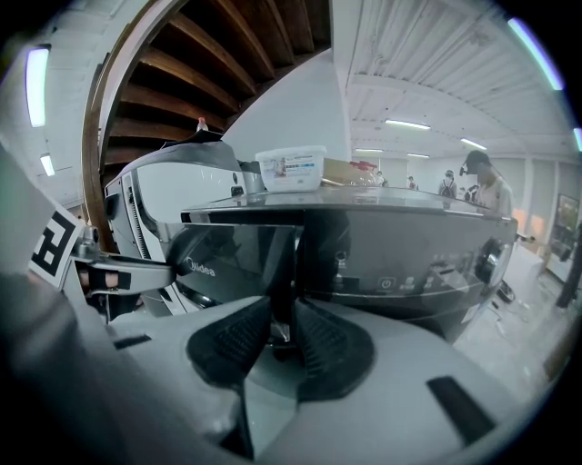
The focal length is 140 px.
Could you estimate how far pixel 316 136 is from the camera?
1249mm

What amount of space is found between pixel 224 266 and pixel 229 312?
0.178 feet

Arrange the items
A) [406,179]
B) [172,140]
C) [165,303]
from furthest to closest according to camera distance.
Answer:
[406,179] > [172,140] > [165,303]

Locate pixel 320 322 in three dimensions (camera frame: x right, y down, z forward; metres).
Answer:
(0.022, 0.055, 0.073)

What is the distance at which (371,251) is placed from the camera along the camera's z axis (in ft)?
0.37

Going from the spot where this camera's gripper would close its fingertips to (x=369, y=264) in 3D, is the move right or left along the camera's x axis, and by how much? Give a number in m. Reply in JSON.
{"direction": "right", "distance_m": 0.087}

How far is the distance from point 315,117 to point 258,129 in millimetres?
612

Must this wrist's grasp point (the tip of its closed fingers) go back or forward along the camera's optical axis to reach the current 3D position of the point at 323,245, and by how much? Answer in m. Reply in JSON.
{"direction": "forward", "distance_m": 0.019}

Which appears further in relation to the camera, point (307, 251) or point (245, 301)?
point (307, 251)

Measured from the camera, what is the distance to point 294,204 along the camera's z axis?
0.13 meters

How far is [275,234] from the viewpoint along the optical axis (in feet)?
0.32

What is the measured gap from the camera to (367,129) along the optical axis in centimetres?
290.8

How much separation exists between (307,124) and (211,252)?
1.61m

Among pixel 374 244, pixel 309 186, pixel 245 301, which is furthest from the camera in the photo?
pixel 309 186

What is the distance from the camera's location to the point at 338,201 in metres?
0.13

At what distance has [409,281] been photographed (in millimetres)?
107

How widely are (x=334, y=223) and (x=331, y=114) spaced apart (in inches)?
65.33

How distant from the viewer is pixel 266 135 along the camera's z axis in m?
1.29

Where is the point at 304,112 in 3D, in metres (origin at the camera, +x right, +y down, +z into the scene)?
(0.202, -1.256, 1.156)

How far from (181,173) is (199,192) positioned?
81 mm

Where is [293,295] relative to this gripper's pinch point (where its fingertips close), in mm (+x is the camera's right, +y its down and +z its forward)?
(14, -3, -5)

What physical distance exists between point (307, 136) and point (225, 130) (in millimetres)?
942

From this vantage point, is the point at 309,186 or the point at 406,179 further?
the point at 406,179

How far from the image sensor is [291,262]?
0.10 metres

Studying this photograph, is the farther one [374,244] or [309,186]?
[309,186]

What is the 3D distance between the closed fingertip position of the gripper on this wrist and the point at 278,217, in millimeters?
70

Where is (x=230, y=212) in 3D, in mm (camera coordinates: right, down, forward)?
(-58, -21, 140)
